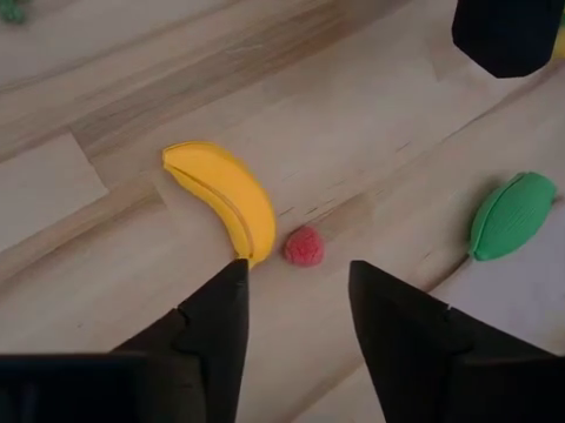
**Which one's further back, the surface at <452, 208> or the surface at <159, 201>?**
The surface at <452, 208>, I'd say.

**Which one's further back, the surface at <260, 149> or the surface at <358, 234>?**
The surface at <358, 234>, I'd say.

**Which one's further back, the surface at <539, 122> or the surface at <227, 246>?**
The surface at <539, 122>, I'd say.

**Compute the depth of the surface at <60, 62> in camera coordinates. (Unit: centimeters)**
I'd say 21.0 centimetres.

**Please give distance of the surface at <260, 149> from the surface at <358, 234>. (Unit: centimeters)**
Best guess: 10.9 centimetres.

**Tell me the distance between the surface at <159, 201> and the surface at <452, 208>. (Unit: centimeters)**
Best guess: 25.9 centimetres.

